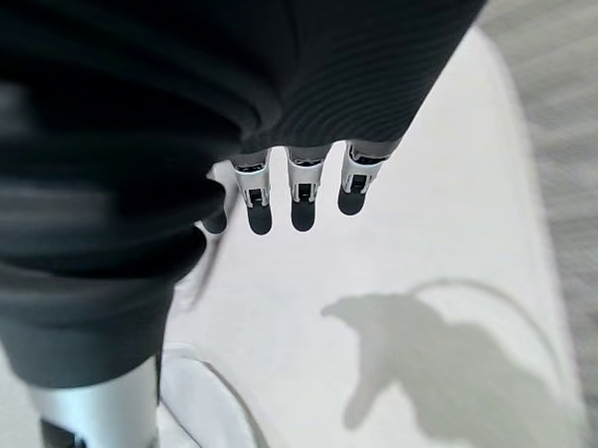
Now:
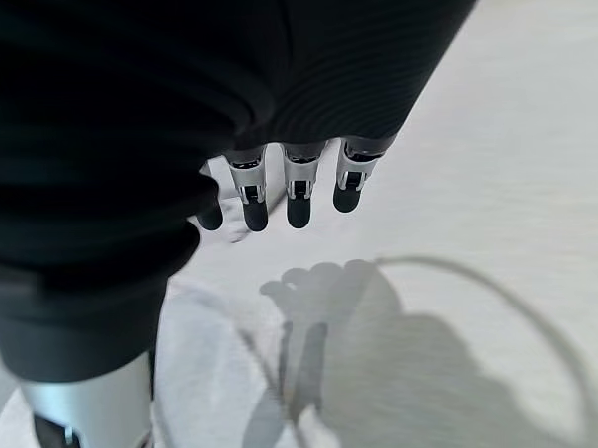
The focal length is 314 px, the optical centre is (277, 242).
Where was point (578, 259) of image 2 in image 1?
[353, 242]
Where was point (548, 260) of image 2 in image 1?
[343, 246]
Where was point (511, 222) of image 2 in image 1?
[328, 230]
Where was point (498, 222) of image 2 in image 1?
[323, 232]
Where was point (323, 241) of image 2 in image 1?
[249, 268]
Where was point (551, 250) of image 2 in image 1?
[344, 241]
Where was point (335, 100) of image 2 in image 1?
on the gripper
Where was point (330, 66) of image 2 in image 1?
on the gripper
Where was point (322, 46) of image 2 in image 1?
on the gripper
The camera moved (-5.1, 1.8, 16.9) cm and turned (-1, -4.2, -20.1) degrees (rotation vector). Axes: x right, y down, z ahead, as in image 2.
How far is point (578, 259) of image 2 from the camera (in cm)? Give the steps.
Match in image 1: (353, 242)
Lens distortion: small
With the camera's turn undone = (353, 242) rotated by (1, 4.2, 20.1) degrees = (374, 267)
Shift in x = 374 − 578 = -204 px
Pixels from centre = 374 − 277 = 97 px
Depth = (focal length × move right − pixels from centre × move ahead) ÷ shift = (314 × (-5.1) − 97 × 16.9) ÷ (-204) = (-1601.4 − 1639.3) ÷ (-204) = -3240.7 ÷ (-204) = 15.9 cm
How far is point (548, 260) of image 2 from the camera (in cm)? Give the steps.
Match in image 1: (343, 246)
Lens distortion: small
With the camera's turn undone = (343, 246) rotated by (1, 4.2, 20.1) degrees = (362, 268)
Shift in x = 362 − 548 = -186 px
Pixels from centre = 362 − 277 = 85 px
Depth = (focal length × move right − pixels from centre × move ahead) ÷ shift = (314 × (-5.1) − 85 × 16.9) ÷ (-186) = (-1601.4 − 1436.5) ÷ (-186) = -3037.9 ÷ (-186) = 16.3 cm
